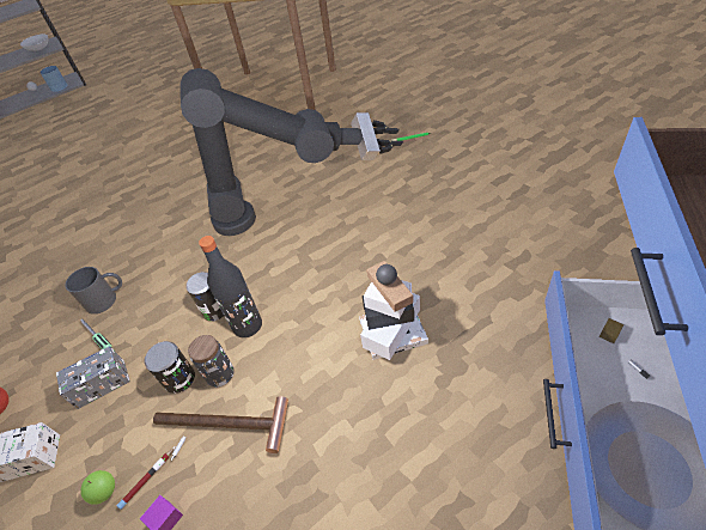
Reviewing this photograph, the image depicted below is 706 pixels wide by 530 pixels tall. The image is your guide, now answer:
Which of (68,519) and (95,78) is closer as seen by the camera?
(68,519)

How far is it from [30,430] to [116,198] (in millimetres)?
831

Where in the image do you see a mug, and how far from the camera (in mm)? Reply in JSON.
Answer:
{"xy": [96, 293], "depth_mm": 1223}

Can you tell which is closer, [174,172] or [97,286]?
[97,286]

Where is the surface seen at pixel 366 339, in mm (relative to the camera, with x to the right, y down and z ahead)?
(29, 160, 1042)

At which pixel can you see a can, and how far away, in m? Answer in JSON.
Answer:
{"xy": [169, 366], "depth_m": 1.009}

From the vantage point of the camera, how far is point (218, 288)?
3.353 feet

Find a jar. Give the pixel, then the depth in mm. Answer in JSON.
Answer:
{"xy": [211, 360], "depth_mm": 1008}

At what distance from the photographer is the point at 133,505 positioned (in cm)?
93.6

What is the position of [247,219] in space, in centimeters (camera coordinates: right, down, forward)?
(-30.8, -13.2, 139.2)

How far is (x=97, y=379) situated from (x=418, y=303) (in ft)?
2.409

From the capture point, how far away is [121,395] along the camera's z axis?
3.600ft

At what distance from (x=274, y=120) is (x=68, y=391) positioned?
77.5 cm

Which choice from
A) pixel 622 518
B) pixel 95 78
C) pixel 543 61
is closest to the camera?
pixel 622 518

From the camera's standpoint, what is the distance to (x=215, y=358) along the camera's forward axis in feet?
3.323

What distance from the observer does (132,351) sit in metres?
1.175

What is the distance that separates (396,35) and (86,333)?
1746 mm

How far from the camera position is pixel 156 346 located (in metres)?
1.041

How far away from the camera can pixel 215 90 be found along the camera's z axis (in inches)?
43.61

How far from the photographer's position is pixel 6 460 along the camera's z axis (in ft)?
3.119
